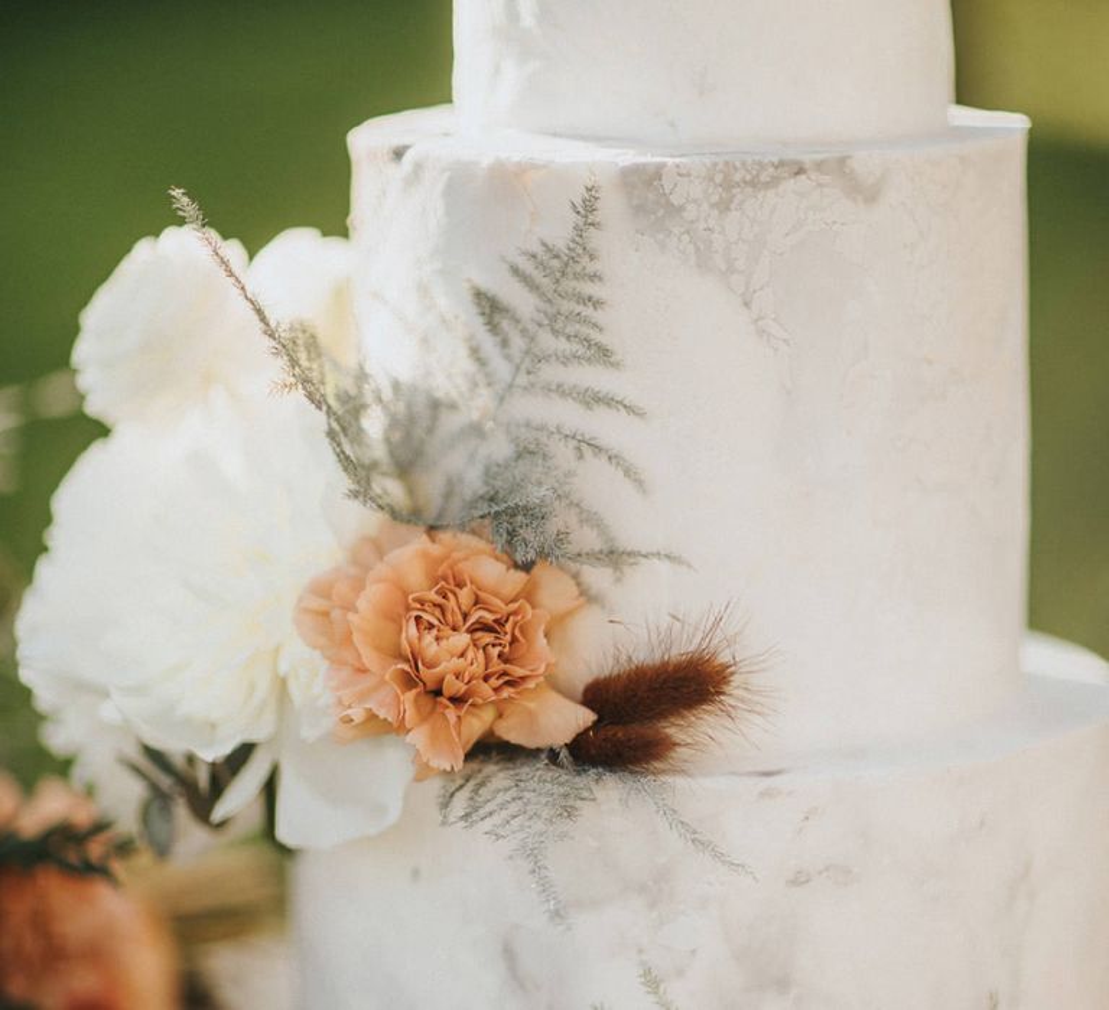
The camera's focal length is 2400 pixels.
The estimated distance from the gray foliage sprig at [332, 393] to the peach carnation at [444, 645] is 74 millimetres.
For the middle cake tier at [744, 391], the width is 162 millimetres.
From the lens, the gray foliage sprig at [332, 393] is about 586 millimetres away.
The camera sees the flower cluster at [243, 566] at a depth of 580 millimetres.
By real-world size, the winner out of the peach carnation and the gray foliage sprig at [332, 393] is the gray foliage sprig.
